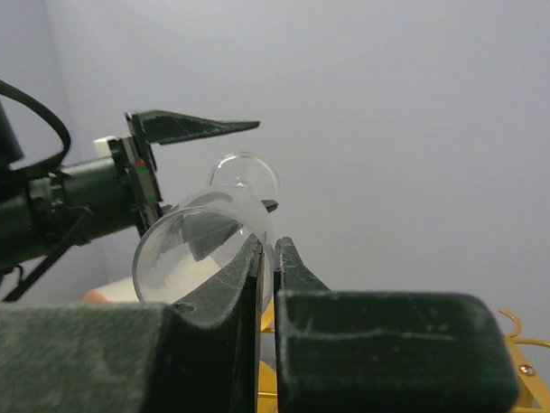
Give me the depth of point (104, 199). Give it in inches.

9.7 inches

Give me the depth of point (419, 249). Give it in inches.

23.9 inches

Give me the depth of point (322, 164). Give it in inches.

24.3 inches

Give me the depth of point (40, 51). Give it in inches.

26.0 inches

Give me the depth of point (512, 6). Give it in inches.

18.4 inches

